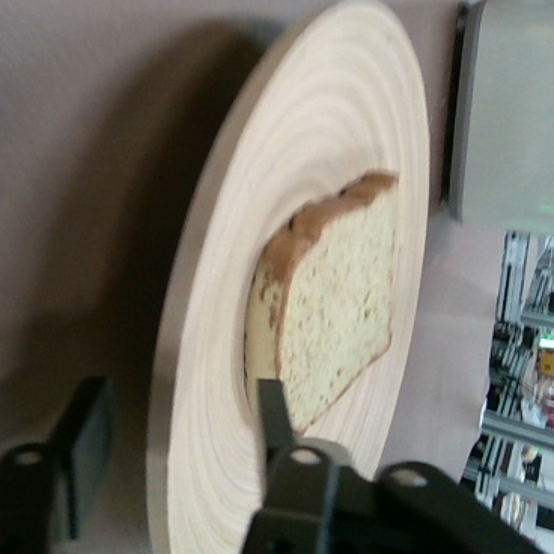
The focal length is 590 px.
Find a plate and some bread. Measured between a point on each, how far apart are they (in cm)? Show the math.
Plate: pixel (328, 109), depth ~ 26.9 cm
Bread: pixel (319, 300), depth ~ 26.2 cm
Gap across the image ~ 8.7 cm
Depth gap = 26.9 - 26.2 = 0.7 cm
Distance = sqrt(gap across the image**2 + depth gap**2) = sqrt(8.7**2 + 0.7**2) = 8.7 cm
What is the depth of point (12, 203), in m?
0.164
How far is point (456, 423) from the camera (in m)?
0.988
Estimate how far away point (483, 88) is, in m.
0.579
